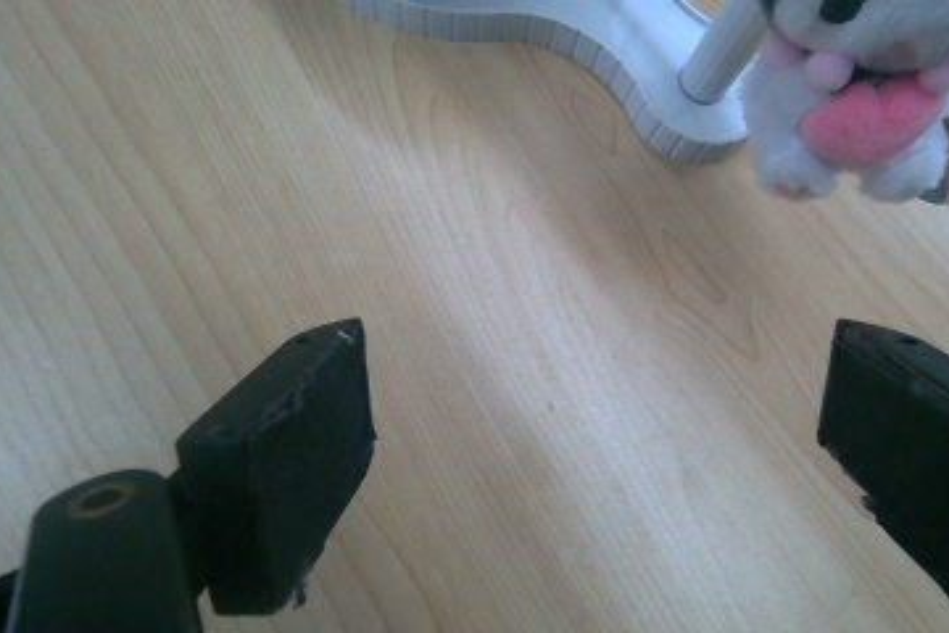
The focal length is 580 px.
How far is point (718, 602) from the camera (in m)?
0.199
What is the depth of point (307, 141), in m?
0.214
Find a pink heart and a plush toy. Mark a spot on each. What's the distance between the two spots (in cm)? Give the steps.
Pink heart: at (873, 120), depth ≈ 13.8 cm
Plush toy: at (858, 72), depth ≈ 13.7 cm
Offset across the image ≈ 1.2 cm
Depth offset = 13.8 - 13.7 = 0.1 cm
Distance = sqrt(offset across the image^2 + depth offset^2) = sqrt(1.2^2 + 0.1^2) = 1.2 cm
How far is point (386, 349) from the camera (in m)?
0.201
